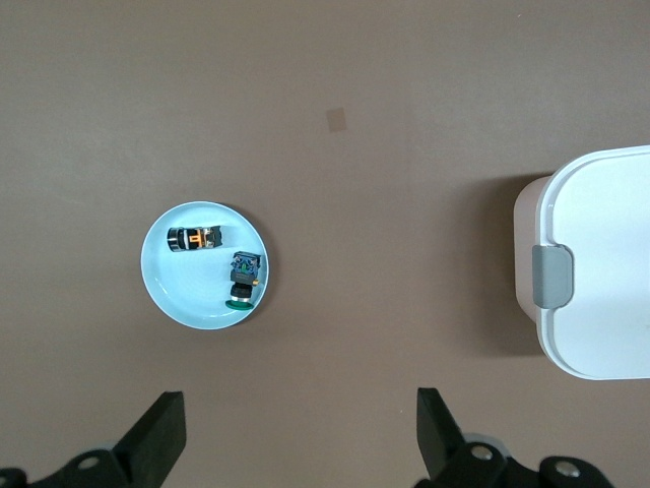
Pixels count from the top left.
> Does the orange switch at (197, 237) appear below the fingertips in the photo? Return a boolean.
false
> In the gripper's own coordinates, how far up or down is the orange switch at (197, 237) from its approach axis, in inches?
up by 1.8 in
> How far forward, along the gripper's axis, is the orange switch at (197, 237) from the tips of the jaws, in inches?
around 14.7 in
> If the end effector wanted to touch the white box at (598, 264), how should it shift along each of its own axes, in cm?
right by 27.7 cm, up by 2.7 cm, forward by 22.5 cm
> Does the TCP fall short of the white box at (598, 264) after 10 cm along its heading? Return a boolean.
true
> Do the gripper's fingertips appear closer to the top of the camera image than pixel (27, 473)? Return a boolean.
true
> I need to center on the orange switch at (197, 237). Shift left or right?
left
